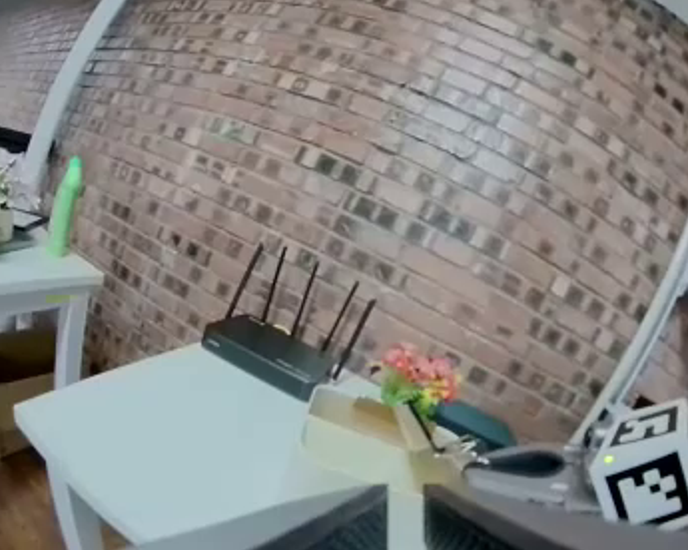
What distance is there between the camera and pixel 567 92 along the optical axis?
2.072 feet

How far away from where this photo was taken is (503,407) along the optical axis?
0.647 m

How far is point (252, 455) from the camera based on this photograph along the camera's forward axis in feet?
1.108

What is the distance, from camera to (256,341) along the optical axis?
585 mm

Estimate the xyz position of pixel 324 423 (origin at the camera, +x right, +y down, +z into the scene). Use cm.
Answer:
(-2.3, 14.4, 27.2)

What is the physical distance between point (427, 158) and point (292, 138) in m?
0.352

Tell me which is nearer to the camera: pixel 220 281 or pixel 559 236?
pixel 559 236

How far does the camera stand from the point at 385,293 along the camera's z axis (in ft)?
2.391

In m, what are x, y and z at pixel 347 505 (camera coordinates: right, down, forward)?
(-0.001, 0.073, 0.079)

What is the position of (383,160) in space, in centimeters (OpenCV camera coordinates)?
(9.3, -28.5, 73.9)

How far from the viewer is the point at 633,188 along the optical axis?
1.908 ft

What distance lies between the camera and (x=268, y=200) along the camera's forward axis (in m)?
0.805

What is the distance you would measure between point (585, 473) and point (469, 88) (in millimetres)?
842

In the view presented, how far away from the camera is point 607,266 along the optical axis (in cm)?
59.6

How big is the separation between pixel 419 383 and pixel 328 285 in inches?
15.26

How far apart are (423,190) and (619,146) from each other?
1.792 feet

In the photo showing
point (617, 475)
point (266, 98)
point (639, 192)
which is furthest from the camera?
point (266, 98)

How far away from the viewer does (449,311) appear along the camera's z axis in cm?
69.1

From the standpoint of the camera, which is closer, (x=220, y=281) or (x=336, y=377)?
(x=336, y=377)

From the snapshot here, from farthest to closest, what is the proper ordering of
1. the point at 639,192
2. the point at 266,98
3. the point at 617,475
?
1. the point at 266,98
2. the point at 639,192
3. the point at 617,475

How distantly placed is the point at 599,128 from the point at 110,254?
1505 millimetres

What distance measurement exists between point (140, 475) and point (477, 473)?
1.100 feet

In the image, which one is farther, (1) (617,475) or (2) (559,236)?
(2) (559,236)
